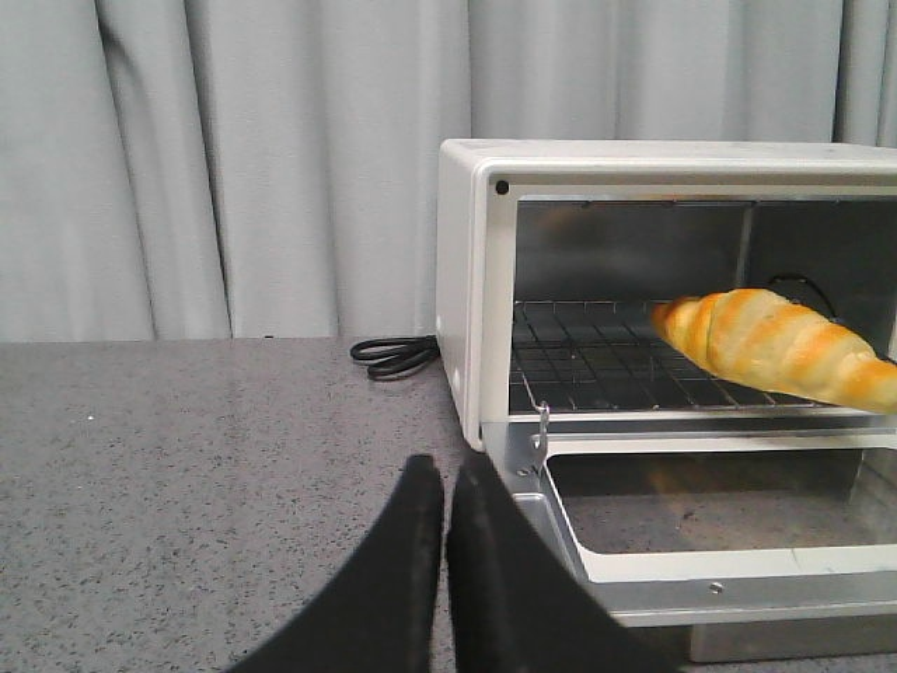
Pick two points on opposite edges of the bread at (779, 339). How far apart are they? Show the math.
Real span ≈ 5.4 cm
Opposite edges: (766, 391), (790, 303)
Apparent span = √((790 − 766)² + (391 − 303)²) = 91 px
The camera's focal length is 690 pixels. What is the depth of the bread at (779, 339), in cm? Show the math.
Depth = focal length × real span ÷ apparent span = 690 × 5.4 ÷ 91 = 40.9 cm
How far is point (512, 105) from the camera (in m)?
0.68
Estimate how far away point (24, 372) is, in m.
0.60
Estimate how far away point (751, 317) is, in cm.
40.5
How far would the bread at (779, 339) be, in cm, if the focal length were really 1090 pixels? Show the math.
Depth = focal length × real span ÷ apparent span = 1090 × 5.4 ÷ 91 = 64.7 cm
